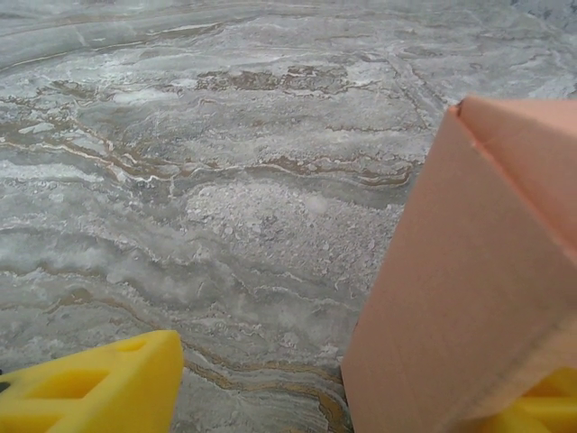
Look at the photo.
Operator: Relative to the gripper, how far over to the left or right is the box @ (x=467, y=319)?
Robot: right by 3 cm
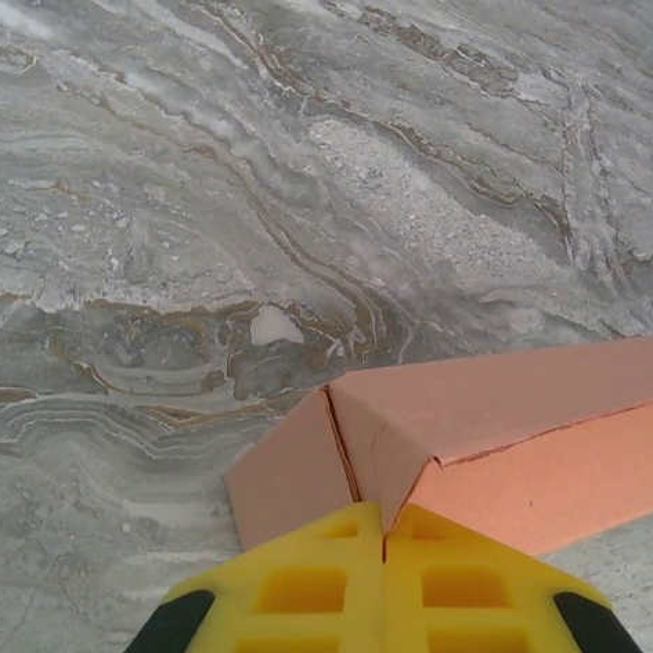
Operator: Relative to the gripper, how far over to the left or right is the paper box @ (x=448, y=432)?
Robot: right by 1 cm
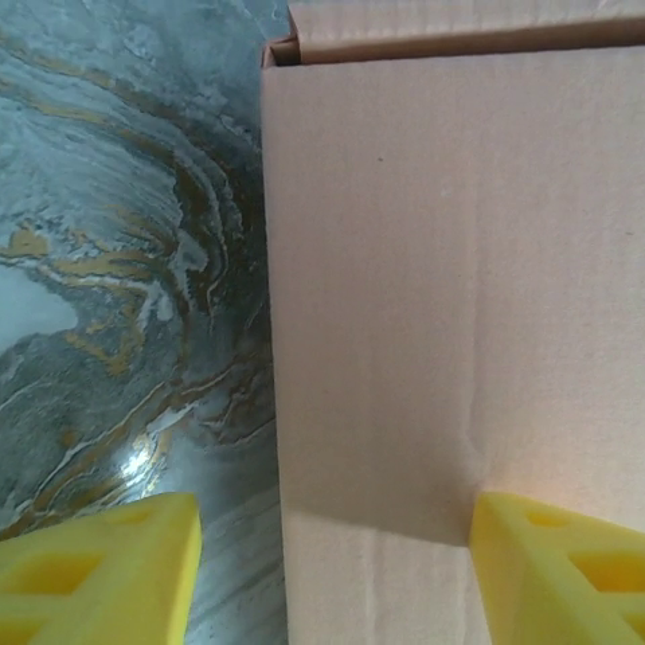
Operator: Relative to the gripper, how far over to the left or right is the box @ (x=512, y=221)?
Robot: right by 3 cm
